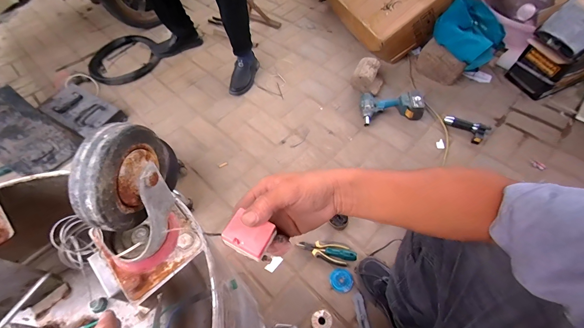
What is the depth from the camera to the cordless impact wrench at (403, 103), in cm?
114.1
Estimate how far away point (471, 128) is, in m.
1.06
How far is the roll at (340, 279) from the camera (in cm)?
80.5
